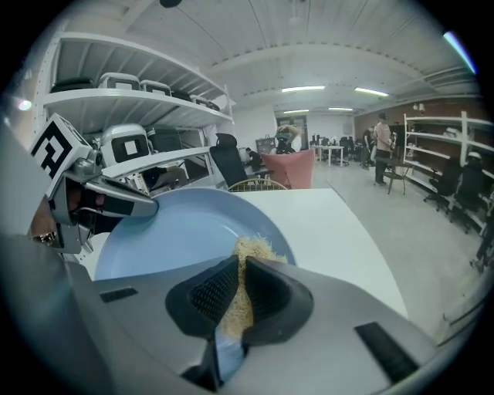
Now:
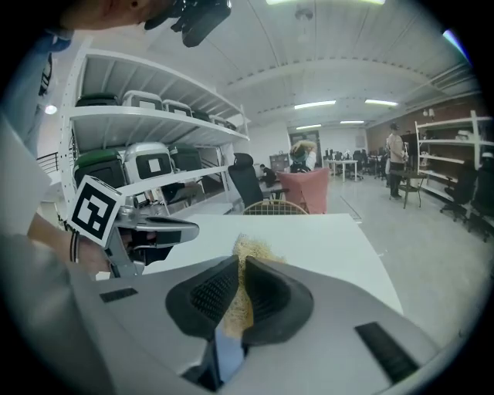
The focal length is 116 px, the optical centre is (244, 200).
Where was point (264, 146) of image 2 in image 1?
[250, 130]
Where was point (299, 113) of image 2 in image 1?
[286, 96]
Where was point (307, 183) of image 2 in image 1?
[292, 164]
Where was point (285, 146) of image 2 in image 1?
[271, 130]
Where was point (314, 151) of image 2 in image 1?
[300, 136]
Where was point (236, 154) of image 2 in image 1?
[219, 135]
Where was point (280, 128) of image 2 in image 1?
[267, 112]
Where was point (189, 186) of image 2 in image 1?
[171, 170]
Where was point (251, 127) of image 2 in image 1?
[236, 110]
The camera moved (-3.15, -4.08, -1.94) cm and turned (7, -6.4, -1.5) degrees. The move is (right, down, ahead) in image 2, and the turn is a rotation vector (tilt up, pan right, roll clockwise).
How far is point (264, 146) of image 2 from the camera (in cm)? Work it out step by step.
Match in image 1: (250, 130)
Lens distortion: too large to triangulate
Estimated depth ≈ 472.6 cm
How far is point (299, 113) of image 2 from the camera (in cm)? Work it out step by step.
Match in image 1: (286, 96)
Lens distortion: too large to triangulate
Estimated depth ≈ 363.0 cm
